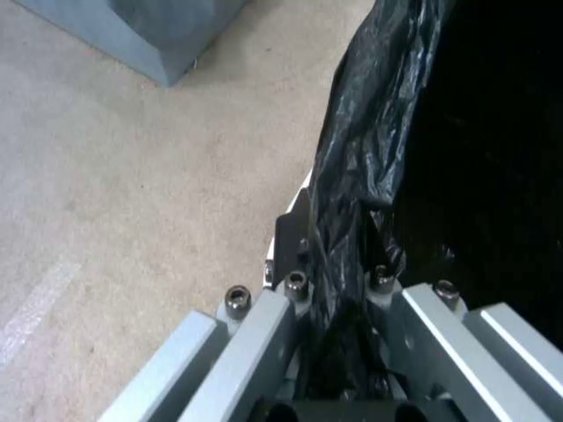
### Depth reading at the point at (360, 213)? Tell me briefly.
Depth: 4.1 inches.

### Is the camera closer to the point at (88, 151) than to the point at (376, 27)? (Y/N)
N

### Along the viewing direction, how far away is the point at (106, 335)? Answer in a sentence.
The point at (106, 335) sits about 16.9 inches away.

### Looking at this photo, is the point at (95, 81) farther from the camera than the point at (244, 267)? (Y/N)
Y

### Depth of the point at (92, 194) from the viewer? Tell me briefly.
Around 21.1 inches.

